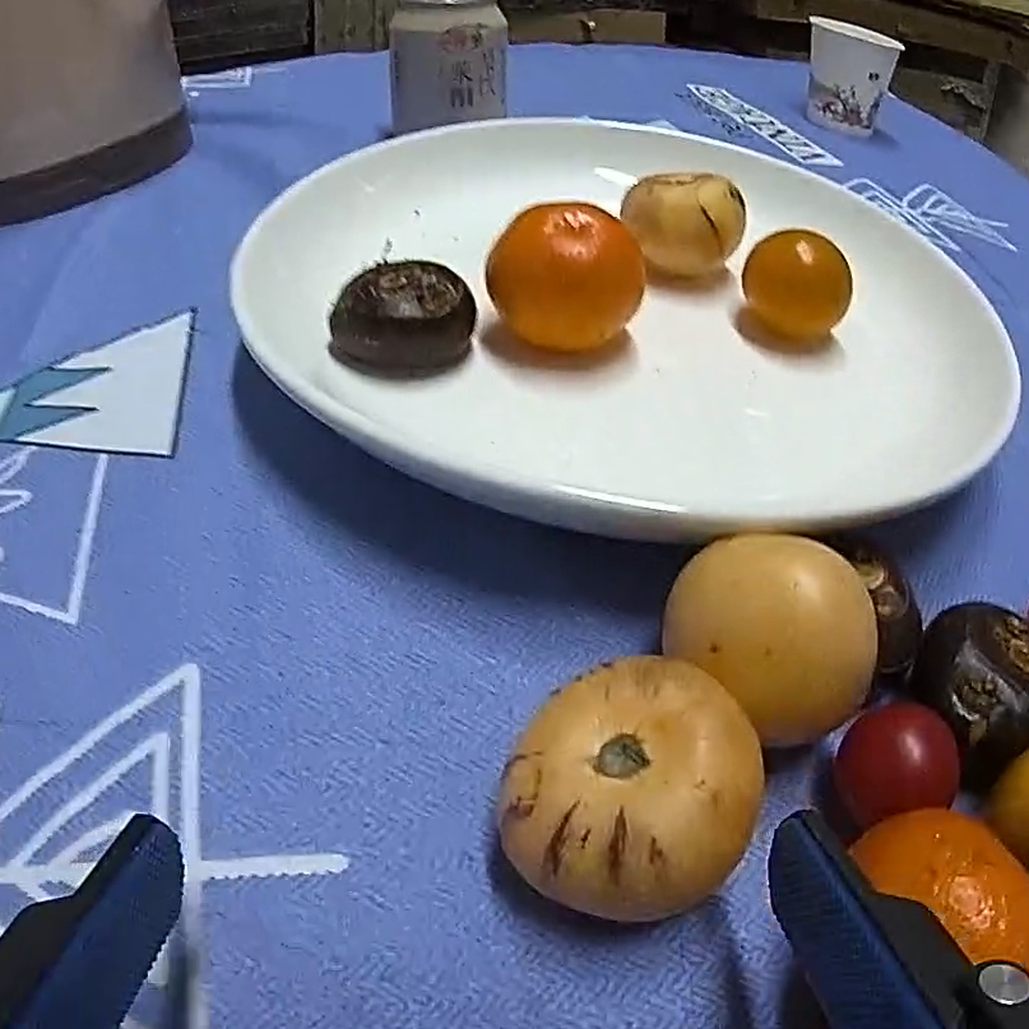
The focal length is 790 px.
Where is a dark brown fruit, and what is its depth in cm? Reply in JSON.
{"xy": [399, 315], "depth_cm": 21.1}
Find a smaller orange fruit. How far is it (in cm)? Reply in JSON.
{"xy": [562, 264], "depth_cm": 20.4}
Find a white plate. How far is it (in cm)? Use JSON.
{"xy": [698, 430], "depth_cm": 21.2}
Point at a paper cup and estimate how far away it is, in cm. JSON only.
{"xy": [853, 63], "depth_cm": 41.0}
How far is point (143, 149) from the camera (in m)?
0.372
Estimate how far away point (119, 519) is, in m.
0.198
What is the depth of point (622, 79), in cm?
49.8
